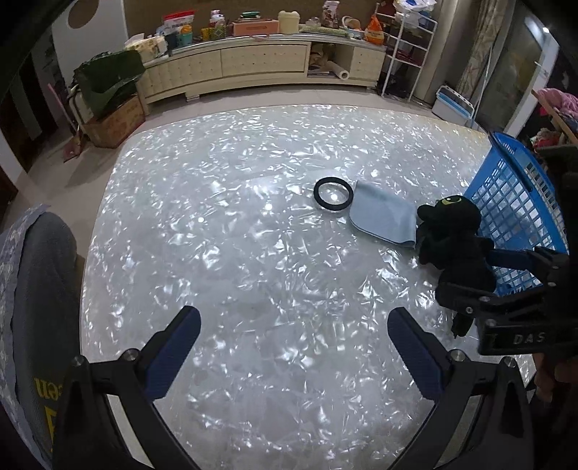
<question>Am I right that the spot at [352, 81] is closer to the camera than the spot at [398, 244], or not?</question>
<answer>No.</answer>
<question>Distance of the spot at [184, 395] from the lens? Tell me briefly.</question>
<answer>13.6 cm, roughly.</answer>
<question>So how far away from us is the spot at [142, 177] in this picture? Tell me briefly.</question>
<answer>Approximately 24.1 cm.</answer>
